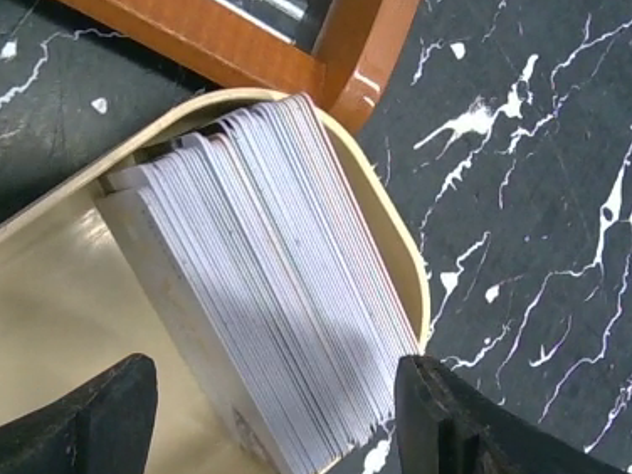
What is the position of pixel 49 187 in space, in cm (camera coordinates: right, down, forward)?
(-7.5, -1.4, 18.6)

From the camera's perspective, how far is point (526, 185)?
0.846ft

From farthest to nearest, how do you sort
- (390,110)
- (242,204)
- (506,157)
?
(506,157)
(390,110)
(242,204)

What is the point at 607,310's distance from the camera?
0.28 metres

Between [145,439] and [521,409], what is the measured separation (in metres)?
0.18

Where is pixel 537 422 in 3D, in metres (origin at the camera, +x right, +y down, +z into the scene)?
(0.091, 0.077, 0.268)

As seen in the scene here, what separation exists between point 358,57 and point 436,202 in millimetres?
76

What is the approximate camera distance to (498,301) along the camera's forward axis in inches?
10.06

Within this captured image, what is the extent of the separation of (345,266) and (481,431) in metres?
0.07

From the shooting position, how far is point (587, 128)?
10.60 inches

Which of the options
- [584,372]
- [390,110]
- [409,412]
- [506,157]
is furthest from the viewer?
[584,372]

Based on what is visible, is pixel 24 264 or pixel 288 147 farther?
pixel 24 264

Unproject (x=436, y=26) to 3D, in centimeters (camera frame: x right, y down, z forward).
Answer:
(4.2, -7.3, 23.7)

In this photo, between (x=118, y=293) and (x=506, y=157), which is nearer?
(x=118, y=293)

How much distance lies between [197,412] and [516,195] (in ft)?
0.47

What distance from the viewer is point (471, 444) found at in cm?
8.8

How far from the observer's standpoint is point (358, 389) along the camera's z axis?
0.16 meters

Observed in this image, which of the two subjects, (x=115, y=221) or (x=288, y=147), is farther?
(x=115, y=221)

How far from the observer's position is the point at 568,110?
264 mm

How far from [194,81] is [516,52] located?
0.12 m

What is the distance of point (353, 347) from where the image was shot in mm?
163

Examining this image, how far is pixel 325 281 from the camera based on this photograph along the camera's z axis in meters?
0.16
